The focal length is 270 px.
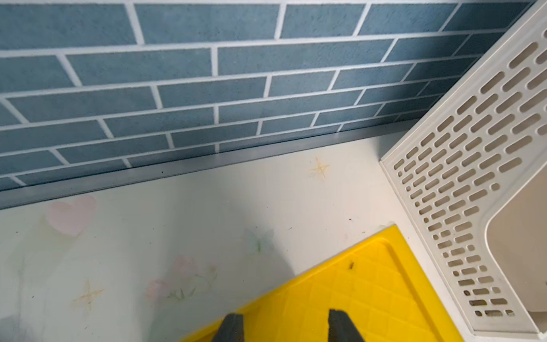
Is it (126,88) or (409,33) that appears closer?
(126,88)

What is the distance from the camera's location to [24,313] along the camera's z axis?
0.29 meters

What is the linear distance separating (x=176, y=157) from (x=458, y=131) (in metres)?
0.37

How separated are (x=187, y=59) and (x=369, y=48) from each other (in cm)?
21.2

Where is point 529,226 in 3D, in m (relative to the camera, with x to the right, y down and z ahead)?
(0.269, 0.054, 0.269)

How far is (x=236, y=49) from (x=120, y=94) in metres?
0.12

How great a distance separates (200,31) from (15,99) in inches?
6.83

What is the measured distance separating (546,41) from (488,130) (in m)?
0.09

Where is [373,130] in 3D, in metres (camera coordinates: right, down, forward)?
(0.187, -0.070, 0.488)

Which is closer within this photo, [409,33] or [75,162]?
[409,33]

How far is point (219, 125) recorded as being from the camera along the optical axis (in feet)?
1.20

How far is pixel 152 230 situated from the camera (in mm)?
343

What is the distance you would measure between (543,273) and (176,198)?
1.414 ft

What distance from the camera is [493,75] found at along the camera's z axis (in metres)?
0.26

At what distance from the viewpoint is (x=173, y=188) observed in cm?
37.0

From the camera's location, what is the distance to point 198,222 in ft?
1.17

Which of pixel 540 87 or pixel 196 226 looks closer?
pixel 540 87

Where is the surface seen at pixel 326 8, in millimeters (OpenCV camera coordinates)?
(51, -147, 252)

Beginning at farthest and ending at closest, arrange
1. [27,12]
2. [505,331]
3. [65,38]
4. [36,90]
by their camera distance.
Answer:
[505,331]
[36,90]
[65,38]
[27,12]

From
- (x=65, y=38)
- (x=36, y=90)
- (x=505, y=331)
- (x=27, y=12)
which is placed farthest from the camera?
(x=505, y=331)

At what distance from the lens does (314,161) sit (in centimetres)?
42.2

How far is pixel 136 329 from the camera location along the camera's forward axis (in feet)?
0.98

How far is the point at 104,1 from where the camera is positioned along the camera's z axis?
19.7cm
